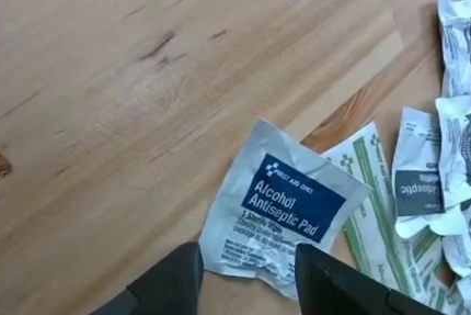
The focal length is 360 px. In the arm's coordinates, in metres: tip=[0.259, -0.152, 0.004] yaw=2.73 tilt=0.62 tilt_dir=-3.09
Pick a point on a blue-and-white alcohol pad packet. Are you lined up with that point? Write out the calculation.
Blue-and-white alcohol pad packet: pixel (276, 207)
Going straight down, the gripper lands at: (242, 258)
Offset right in the image ≈ 0.013 m
Offset up in the image ≈ 0.015 m
Image right, in the arm's axes = (cos(yaw), sin(yaw)) = (cos(2.73), sin(2.73)) = (-0.916, 0.400)
Image up, in the arm's axes = (-sin(yaw), cos(yaw)) = (-0.400, -0.916)
Move = offset right × image right + offset up × image up = 0.013 × (-0.916, 0.400) + 0.015 × (-0.400, -0.916) = (-0.018, -0.009) m
Goal = tip + move = (0.259, -0.152) + (-0.018, -0.009) = (0.241, -0.161) m
Length of the move = √((-0.018)² + (-0.009)²) = 0.02012 m
Lined up (within 0.02 m)? 0.02012 ≥ 0.02, so no
